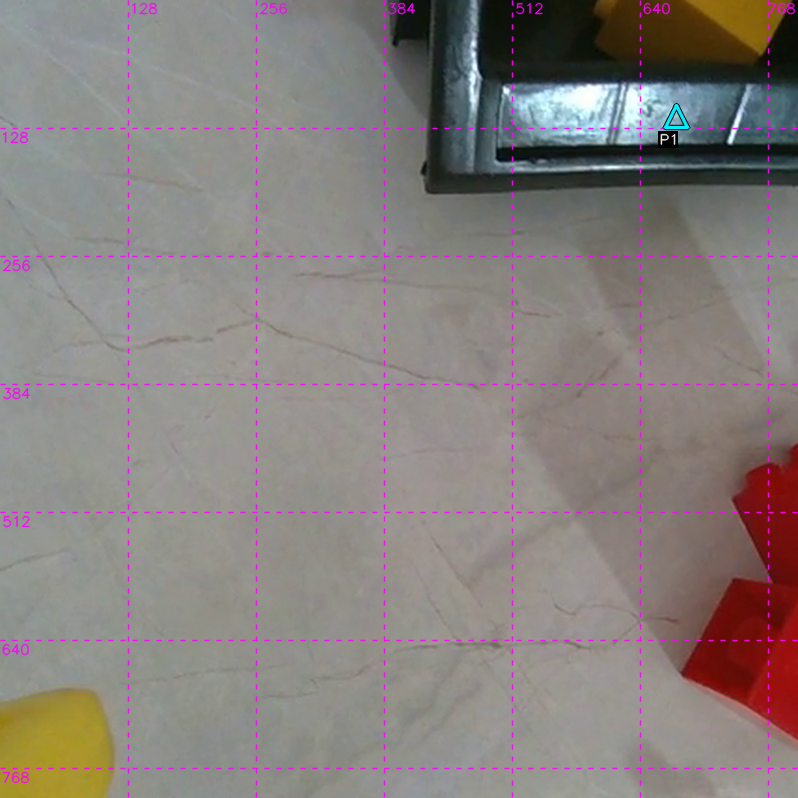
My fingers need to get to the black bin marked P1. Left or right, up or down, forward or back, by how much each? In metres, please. Looks like 0.049 m right, 0.068 m up and 0.121 m forward.
